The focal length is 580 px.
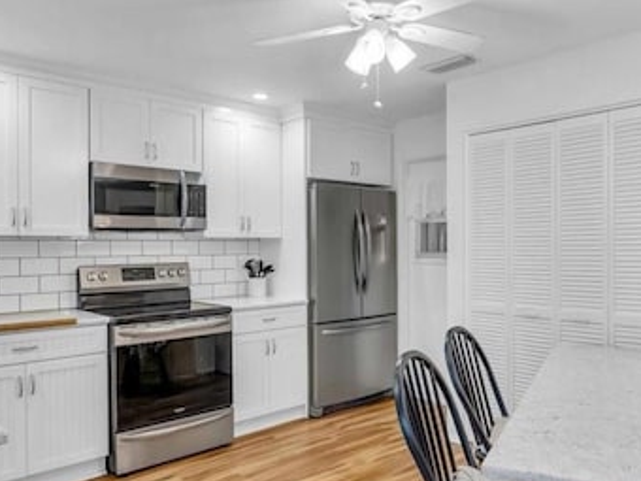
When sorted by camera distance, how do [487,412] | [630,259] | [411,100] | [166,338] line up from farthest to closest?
[411,100] > [166,338] > [630,259] > [487,412]

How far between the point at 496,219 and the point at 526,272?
38cm

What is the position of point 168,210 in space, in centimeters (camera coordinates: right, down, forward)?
(-100, -19, 393)

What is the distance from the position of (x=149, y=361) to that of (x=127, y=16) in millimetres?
1909

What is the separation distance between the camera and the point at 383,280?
194 inches

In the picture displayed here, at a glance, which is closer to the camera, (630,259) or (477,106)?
(630,259)

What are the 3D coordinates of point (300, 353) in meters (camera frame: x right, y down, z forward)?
(-0.14, 0.86, 4.39)

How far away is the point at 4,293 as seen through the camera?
3589 mm

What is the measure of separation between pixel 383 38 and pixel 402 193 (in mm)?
2729

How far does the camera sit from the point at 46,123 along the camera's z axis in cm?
354

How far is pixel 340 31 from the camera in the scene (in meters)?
2.44

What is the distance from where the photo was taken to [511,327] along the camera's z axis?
3.47 meters

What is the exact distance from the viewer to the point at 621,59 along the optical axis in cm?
301

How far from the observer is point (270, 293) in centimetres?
478

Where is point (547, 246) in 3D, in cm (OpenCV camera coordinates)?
(133, 4, 332)

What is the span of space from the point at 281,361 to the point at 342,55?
2189 mm

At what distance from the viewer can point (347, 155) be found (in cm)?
479

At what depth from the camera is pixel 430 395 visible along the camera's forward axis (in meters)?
1.82

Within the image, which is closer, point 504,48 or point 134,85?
point 504,48

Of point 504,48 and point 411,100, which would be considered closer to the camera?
point 504,48

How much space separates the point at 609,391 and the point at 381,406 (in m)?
2.98

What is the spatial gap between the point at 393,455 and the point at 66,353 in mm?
2009

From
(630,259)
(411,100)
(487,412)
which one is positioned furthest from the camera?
(411,100)
